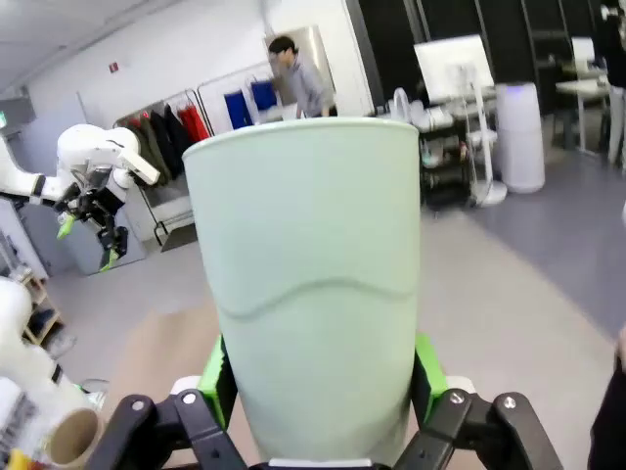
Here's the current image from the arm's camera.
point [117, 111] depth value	3.24m
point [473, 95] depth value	2.38m
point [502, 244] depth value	2.10m
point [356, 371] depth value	0.09m
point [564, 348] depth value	1.25m
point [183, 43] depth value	3.07m
